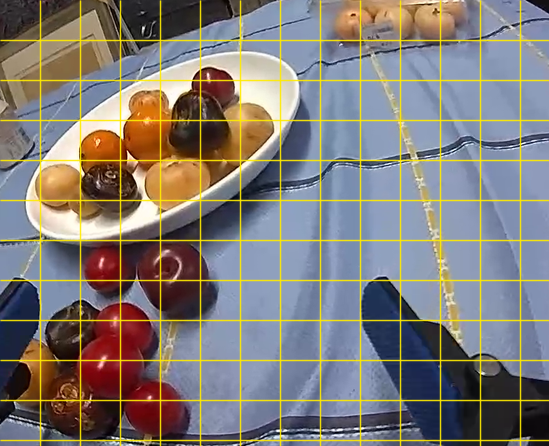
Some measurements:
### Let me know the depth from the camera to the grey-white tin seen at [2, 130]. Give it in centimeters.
42.3 centimeters

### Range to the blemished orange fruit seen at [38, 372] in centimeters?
17.7 centimeters

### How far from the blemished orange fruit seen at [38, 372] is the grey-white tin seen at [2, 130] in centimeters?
39.5 centimeters

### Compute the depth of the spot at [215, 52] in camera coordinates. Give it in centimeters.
50.1 centimeters

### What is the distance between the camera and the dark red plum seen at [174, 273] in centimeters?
20.1 centimeters

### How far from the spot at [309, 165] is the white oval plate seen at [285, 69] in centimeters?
9.8 centimeters

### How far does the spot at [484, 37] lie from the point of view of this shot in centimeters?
32.6 centimeters

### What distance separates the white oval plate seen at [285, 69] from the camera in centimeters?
31.8 centimeters

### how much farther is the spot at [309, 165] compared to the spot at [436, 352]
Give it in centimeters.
19.7 centimeters

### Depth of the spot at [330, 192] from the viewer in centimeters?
25.1 centimeters

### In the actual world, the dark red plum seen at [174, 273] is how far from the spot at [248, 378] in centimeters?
6.7 centimeters

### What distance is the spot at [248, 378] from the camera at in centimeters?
18.4 centimeters

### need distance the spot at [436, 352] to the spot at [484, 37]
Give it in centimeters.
36.6 centimeters

